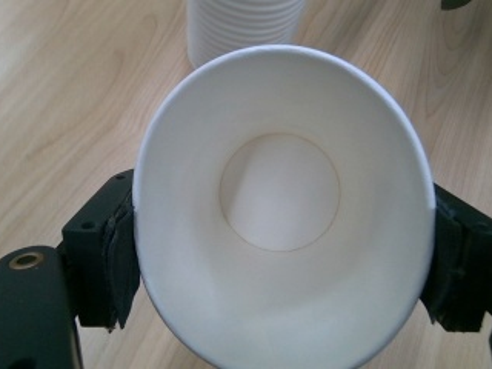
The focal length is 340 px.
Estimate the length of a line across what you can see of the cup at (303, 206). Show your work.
Physical size ≈ 7.2 cm
Edge pixels: (136, 206), (434, 206)
Size in the image = 434 − 136 = 298 px
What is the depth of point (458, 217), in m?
0.073
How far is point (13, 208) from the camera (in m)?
0.194
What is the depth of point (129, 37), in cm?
24.5
